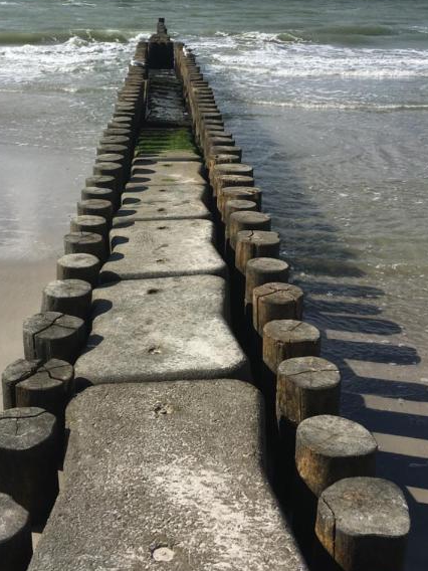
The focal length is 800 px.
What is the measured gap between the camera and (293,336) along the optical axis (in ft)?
12.5

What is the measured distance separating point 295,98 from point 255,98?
0.83 metres

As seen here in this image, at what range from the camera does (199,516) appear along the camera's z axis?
283 centimetres

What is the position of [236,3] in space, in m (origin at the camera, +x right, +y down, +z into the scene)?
(2.02, -24.80, 69.32)

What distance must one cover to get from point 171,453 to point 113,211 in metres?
3.28

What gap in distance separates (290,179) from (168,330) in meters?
5.99

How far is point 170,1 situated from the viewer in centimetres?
7343

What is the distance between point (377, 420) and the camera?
465cm

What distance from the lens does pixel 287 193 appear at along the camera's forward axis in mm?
9230

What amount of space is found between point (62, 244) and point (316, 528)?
4884 mm

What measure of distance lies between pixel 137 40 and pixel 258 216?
27.2 meters

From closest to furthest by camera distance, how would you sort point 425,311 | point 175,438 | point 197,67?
1. point 175,438
2. point 425,311
3. point 197,67

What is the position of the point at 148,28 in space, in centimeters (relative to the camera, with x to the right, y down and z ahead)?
(-312, -1222, 3739)

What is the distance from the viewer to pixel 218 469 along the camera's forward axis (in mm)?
3089

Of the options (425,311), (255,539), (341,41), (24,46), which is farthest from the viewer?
(341,41)

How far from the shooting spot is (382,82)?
19.6 metres

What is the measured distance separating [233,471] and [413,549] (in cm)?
108

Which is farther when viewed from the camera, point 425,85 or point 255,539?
point 425,85

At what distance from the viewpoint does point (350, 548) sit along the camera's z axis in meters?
2.58

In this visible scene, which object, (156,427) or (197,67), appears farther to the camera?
(197,67)

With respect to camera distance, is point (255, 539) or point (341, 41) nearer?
point (255, 539)

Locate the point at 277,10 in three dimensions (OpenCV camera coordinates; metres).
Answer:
(4.73, -20.25, 58.25)

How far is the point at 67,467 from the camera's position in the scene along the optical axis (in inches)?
123
